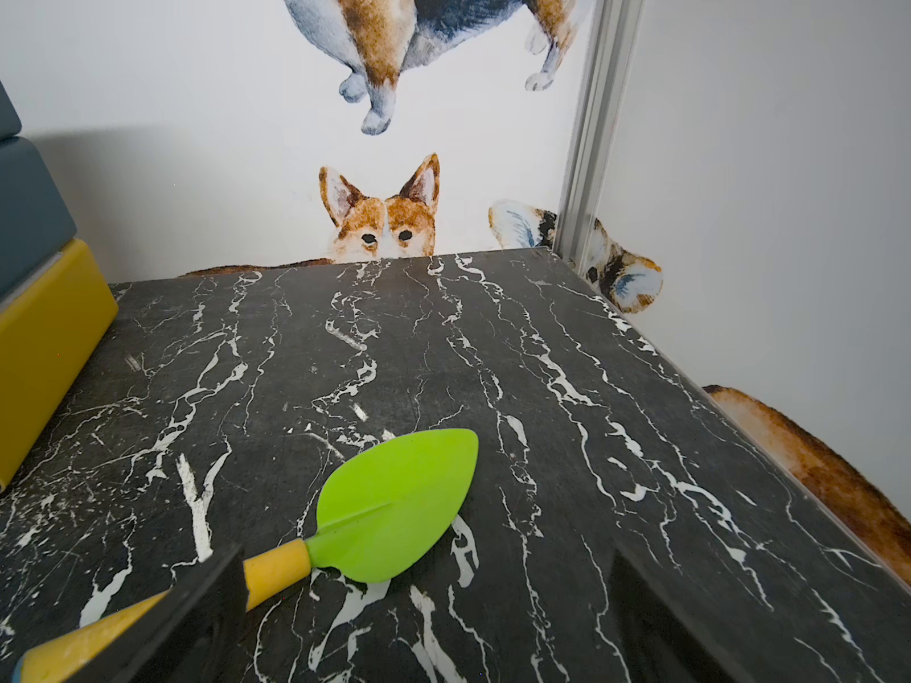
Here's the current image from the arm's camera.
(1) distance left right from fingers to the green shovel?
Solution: Left: 21 mm
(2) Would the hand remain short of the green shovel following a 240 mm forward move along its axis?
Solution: No
